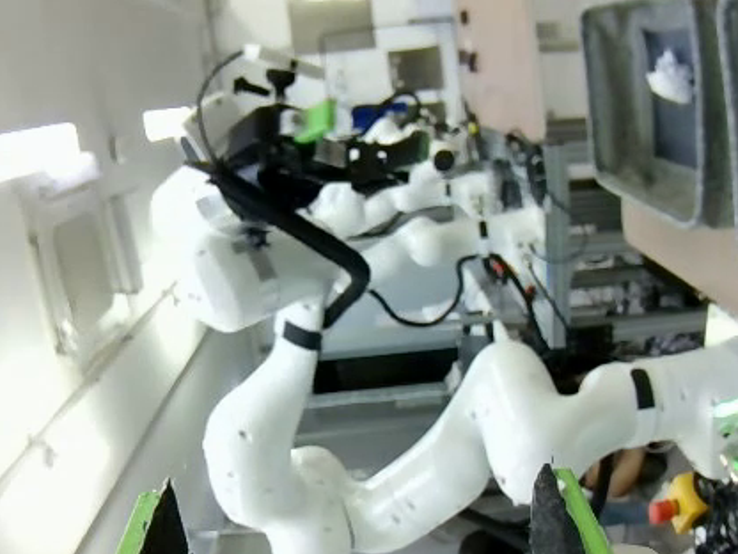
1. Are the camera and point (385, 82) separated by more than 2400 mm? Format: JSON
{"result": true}
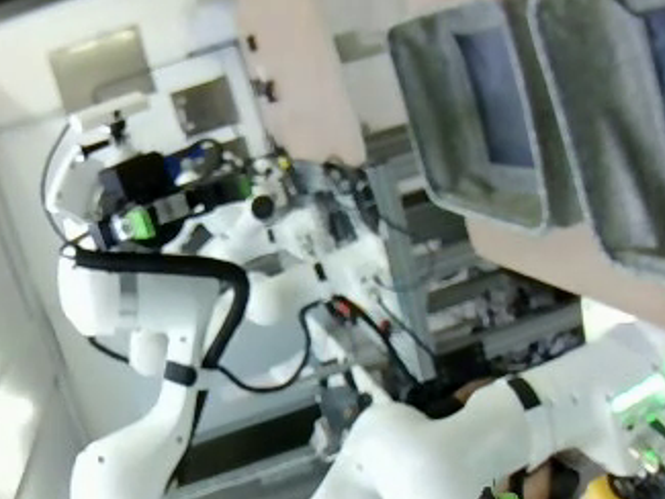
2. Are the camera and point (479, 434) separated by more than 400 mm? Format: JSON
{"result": true}
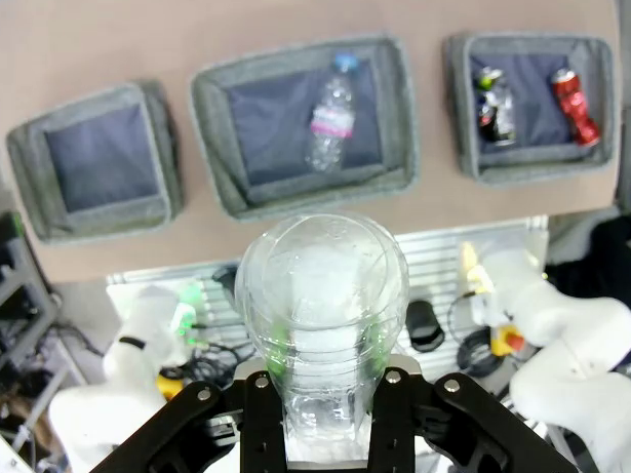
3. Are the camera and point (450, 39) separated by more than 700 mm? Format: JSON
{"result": false}
